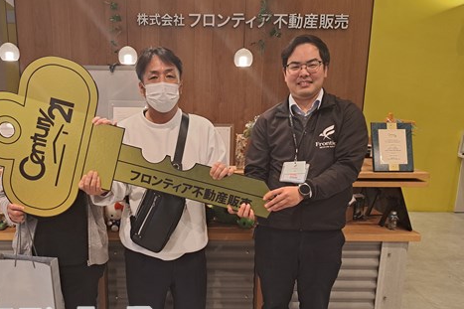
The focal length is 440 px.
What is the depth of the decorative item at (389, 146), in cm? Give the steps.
Opposite edges: (391, 121), (391, 171)
Real size ≈ 25.7 cm
Apparent size = 171 - 121 = 50 px
Distance from the camera = focal length * real size / apparent size = 440 * 25.7 / 50 = 226.2 cm
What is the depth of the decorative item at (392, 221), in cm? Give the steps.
Opposite edges: (393, 210), (390, 229)
Real size ≈ 11.0 cm
Apparent size = sqrt((393 - 390)^2 + (229 - 210)^2) = 19 px
Distance from the camera = focal length * real size / apparent size = 440 * 11.0 / 19 = 254.7 cm
